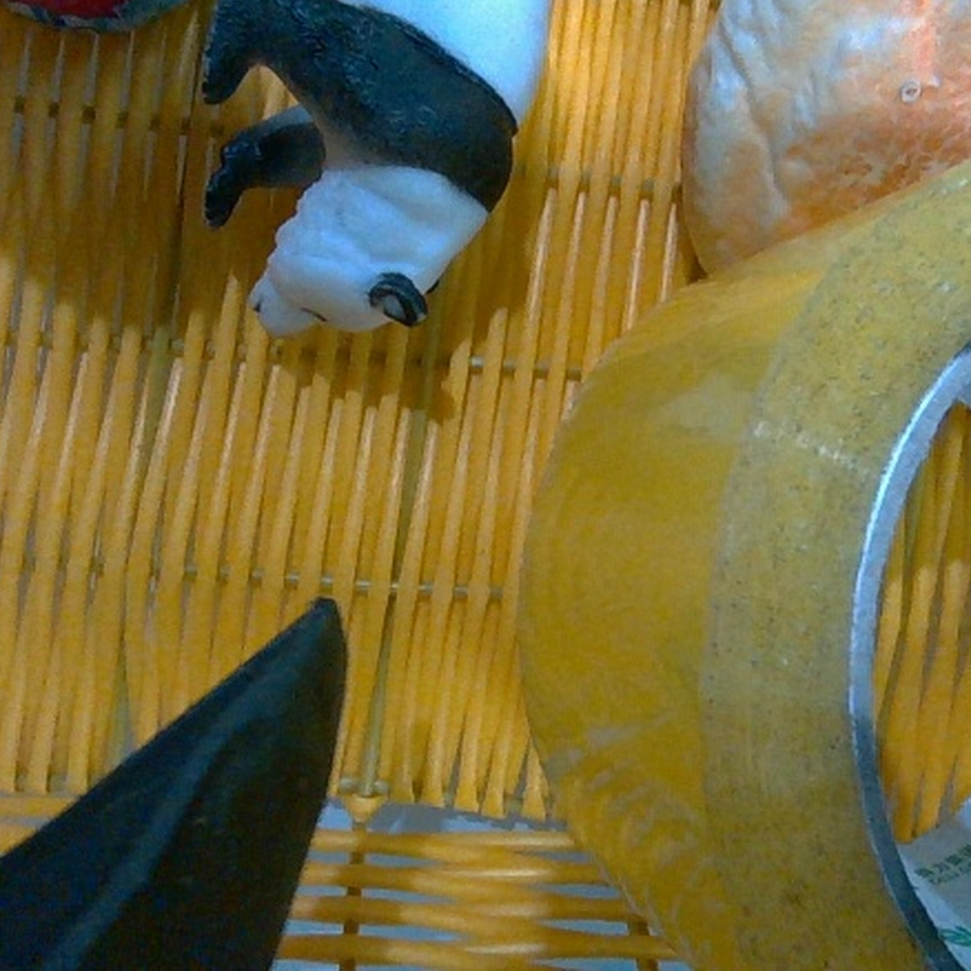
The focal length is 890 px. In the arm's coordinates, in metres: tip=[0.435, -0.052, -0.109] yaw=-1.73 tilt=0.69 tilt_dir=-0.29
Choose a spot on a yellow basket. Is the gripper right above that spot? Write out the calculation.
Yellow basket: at (118, 484)
Where the gripper would land: (649, 636)
Error right in the image ≈ -0.080 m
Error up in the image ≈ 0.022 m
Image right, in the arm's axes = (cos(yaw), sin(yaw)) = (cos(-1.73), sin(-1.73)) = (-0.159, -0.987)
Image up, in the arm's axes = (-sin(yaw), cos(yaw)) = (0.987, -0.159)
Move = error right × image right + error up × image up = -0.080 × (-0.159, -0.987) + 0.022 × (0.987, -0.159) = (0.034, 0.075) m
New position = tip + move = (0.435, -0.052) + (0.034, 0.075) = (0.469, 0.023) m
Length of the move = √(0.034² + 0.075²) = 0.082 m
Lined up (within 0.02 m)? 0.082 ≥ 0.02, so no
